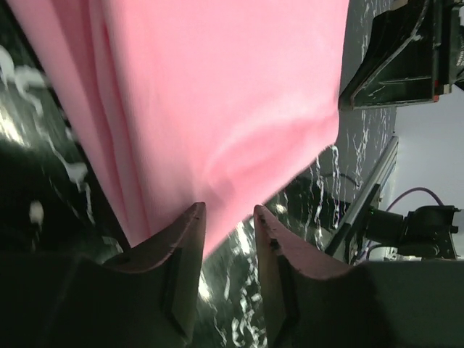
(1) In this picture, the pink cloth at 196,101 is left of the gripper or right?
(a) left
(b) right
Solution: a
